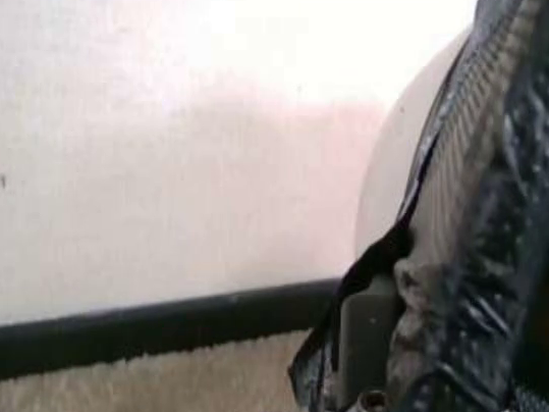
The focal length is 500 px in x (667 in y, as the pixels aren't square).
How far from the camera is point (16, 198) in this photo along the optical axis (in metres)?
0.401

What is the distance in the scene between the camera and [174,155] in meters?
0.415

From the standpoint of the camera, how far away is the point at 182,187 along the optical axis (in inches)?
17.11

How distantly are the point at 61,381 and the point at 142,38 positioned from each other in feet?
0.883

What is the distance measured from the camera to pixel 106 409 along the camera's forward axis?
481 mm

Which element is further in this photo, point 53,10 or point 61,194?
point 61,194

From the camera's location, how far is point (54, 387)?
1.598 ft

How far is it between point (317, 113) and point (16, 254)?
0.253m

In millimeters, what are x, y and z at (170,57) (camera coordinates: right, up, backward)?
(-70, 76, -372)

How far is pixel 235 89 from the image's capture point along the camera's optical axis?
397mm

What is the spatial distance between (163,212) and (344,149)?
0.532ft

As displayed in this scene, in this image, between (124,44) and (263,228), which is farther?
(263,228)

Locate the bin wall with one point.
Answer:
(398, 158)

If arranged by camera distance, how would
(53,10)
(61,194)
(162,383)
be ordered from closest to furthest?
(53,10), (61,194), (162,383)

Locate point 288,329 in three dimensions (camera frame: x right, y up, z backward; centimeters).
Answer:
(1.7, -10.4, -55.3)

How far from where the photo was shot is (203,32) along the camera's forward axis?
1.204ft

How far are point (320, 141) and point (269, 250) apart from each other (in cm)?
10.5

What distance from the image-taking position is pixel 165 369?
51.2 cm
